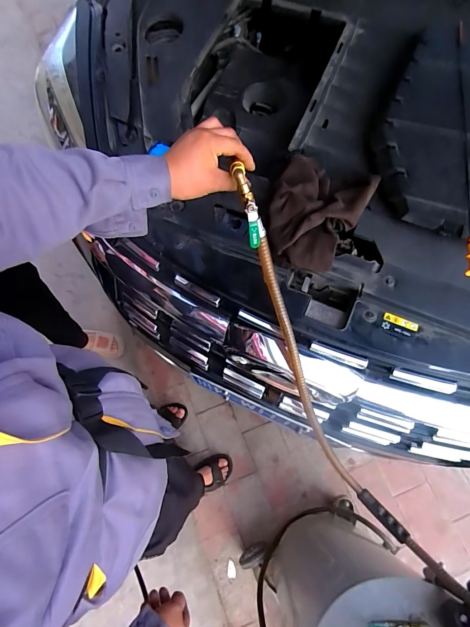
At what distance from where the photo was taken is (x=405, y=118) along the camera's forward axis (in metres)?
0.683

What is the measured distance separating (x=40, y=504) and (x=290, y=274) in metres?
0.511

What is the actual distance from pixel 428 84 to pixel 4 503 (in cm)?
93.2

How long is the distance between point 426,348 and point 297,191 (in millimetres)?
362

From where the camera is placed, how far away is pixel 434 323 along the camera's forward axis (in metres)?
0.592

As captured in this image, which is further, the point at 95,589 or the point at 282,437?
the point at 282,437

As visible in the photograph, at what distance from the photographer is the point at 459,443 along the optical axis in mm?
667

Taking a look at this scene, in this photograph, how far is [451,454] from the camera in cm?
70.8

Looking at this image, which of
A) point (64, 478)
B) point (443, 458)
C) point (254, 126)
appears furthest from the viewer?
point (254, 126)

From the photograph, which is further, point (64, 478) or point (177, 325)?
point (177, 325)

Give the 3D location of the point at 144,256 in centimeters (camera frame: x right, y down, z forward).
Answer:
(-19.3, -12.0, 69.0)

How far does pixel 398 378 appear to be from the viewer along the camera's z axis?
61.1 centimetres

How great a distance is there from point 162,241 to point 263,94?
50.2 centimetres

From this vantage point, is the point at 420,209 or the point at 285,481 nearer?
the point at 420,209

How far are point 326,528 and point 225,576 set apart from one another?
423 millimetres

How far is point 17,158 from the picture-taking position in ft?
1.144

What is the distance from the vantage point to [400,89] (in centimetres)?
69.1

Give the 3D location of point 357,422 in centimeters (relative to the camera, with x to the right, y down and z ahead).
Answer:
(26.0, 23.4, 70.7)

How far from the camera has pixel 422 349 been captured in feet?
1.885

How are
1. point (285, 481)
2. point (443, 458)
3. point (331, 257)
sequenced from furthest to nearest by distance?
point (285, 481), point (443, 458), point (331, 257)

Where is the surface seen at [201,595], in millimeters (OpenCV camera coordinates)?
(-123, 1022, 1143)

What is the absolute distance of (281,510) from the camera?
1249mm

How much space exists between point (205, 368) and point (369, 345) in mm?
394
